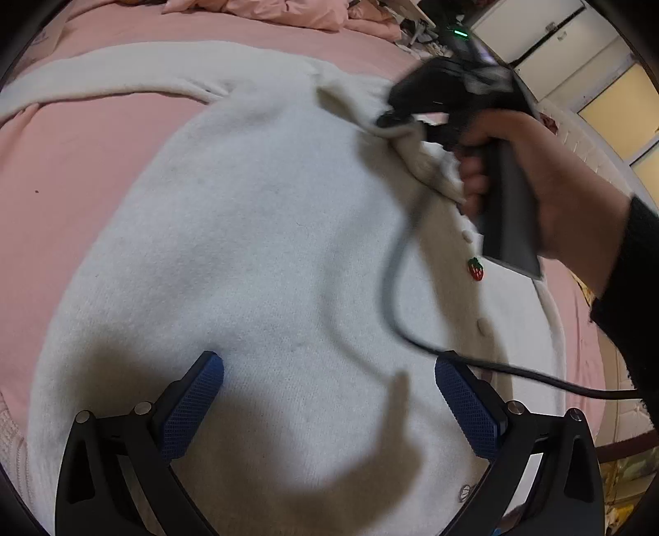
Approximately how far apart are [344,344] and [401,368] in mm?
36

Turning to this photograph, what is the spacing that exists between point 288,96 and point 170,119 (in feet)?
0.339

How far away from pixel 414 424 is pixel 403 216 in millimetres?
138

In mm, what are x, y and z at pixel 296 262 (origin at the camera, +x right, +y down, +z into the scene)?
(-16, -9, 121)

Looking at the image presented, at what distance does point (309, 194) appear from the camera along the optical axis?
141 mm

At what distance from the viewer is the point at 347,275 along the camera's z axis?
13.2 cm

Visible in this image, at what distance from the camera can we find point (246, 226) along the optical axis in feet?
0.374

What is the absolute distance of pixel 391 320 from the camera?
134 millimetres

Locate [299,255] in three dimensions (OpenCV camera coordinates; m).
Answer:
(-0.014, -0.012, 0.124)

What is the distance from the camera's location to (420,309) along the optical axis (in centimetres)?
14.7

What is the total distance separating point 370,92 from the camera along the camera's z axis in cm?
25.4

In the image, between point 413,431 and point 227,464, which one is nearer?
point 227,464

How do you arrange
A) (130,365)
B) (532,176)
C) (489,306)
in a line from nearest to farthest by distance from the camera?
1. (130,365)
2. (532,176)
3. (489,306)

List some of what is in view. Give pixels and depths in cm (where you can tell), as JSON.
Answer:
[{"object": "pink sheet", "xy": [70, 164]}, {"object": "small red strawberry emblem", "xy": [475, 268], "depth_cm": 19.0}, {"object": "white cardigan", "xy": [255, 230], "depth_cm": 11.6}]

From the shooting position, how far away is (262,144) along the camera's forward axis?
0.452ft

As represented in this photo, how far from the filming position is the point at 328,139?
17.3 centimetres

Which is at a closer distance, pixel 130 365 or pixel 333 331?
pixel 130 365

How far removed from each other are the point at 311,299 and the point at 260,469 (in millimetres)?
81
